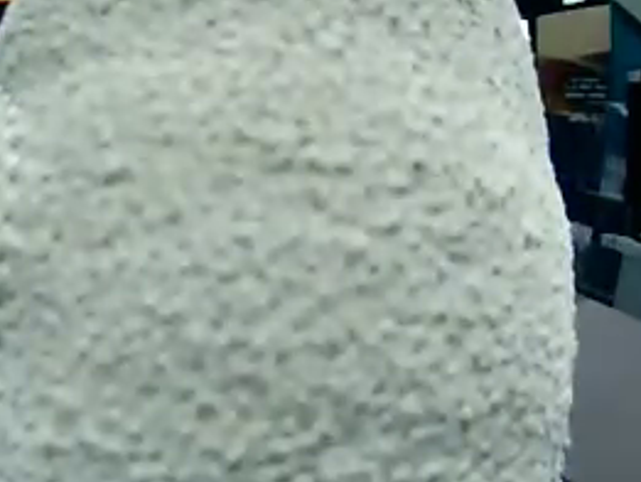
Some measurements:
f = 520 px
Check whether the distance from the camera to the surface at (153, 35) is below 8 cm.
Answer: yes
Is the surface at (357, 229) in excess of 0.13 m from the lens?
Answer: no
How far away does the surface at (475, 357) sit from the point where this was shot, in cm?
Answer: 5.5
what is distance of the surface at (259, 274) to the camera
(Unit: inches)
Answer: 2.0
